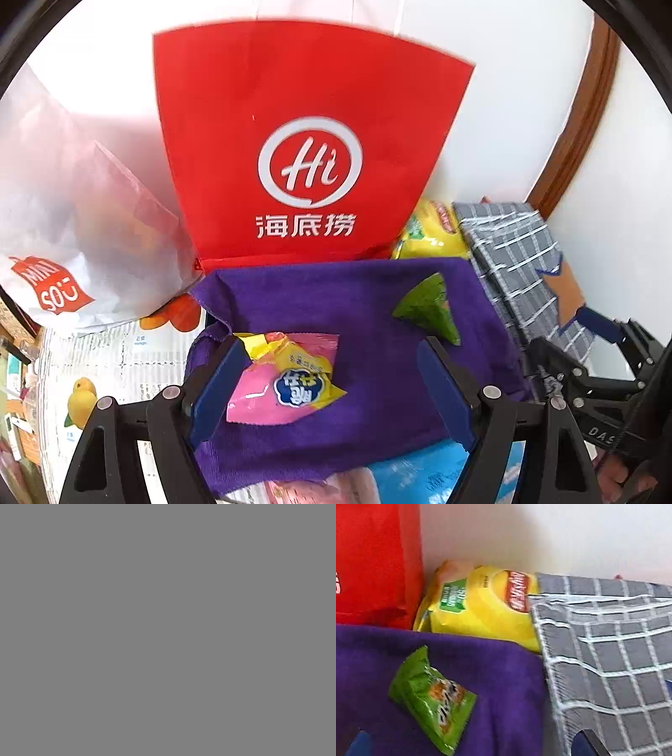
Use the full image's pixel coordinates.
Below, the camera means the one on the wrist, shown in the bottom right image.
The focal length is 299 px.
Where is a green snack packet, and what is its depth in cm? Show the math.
Location: (436, 701)
Edges: (399, 666), (464, 729)
Size in the image = sqrt((464 - 399)^2 + (729 - 666)^2) = 91 px
Physical size ≈ 7.9 cm
Depth = focal length * physical size / size in the image = 299 * 7.9 / 91 = 26.0 cm
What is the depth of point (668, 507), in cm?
30.0
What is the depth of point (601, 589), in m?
0.320
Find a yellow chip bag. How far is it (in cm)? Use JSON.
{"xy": [485, 609], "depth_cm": 31.1}
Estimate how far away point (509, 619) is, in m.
0.313
